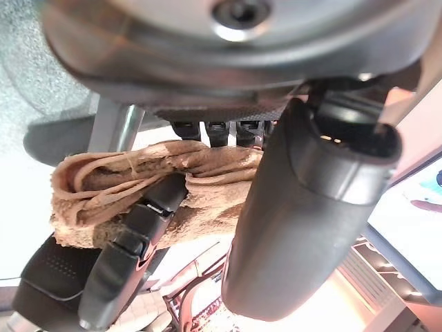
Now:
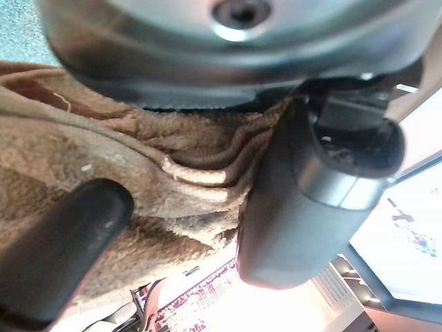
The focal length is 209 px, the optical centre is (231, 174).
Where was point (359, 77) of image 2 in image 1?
on the gripper
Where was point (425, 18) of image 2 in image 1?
on the gripper
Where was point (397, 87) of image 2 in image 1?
on the gripper
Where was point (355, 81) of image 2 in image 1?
on the gripper
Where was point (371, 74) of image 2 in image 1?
on the gripper
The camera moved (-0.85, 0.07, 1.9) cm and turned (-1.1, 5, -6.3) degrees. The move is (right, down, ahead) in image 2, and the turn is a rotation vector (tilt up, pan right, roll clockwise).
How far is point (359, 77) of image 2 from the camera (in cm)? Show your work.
In image 1: it moves with the camera, so can't triangulate
Depth by eye ≈ 5.2 cm
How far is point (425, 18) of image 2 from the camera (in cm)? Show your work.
In image 1: it moves with the camera, so can't triangulate
Depth by eye ≈ 4.2 cm
